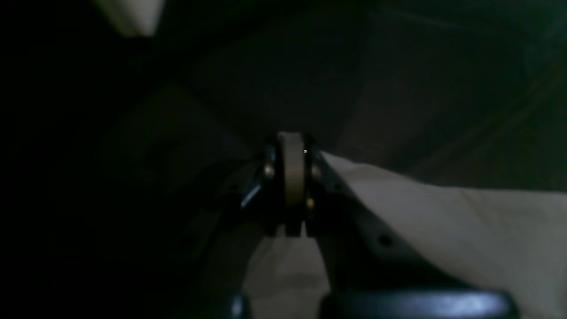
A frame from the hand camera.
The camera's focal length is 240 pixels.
how far away is the surface at (x=130, y=33) from the camera in this shot
[centimetres] Tell me briefly.

The z-distance from the camera to the surface at (x=130, y=33) is 19.0 cm.

how far away is the surface at (x=282, y=258) from the camera in this shot
[centimetres] Tell me briefly.

The z-distance from the camera to the surface at (x=282, y=258) is 18.9 cm.

how far away is the surface at (x=356, y=119) from the camera in this shot
[centimetres] Tell me briefly.

The z-distance from the camera to the surface at (x=356, y=119) is 20.2 cm.

